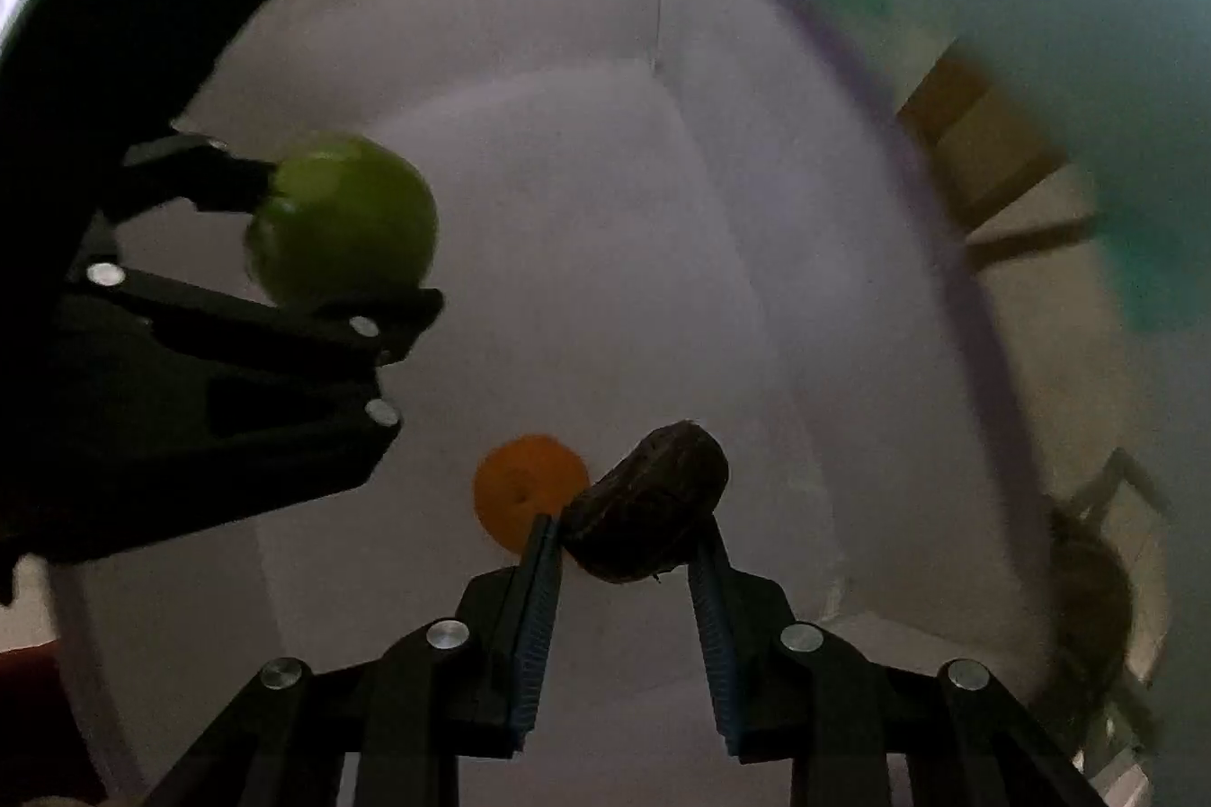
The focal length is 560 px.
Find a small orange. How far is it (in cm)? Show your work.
Location: (532, 474)
Opposite edges: (482, 526), (562, 445)
Apparent size = √((562 - 482)² + (526 - 445)²) = 114 px
Actual size ≈ 4.0 cm
Depth = focal length · actual size / apparent size = 560 · 4.0 / 114 = 19.6 cm
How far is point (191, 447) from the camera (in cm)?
6.0
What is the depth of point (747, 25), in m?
0.168
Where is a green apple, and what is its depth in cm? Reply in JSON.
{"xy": [342, 227], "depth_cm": 12.8}
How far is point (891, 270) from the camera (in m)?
0.140
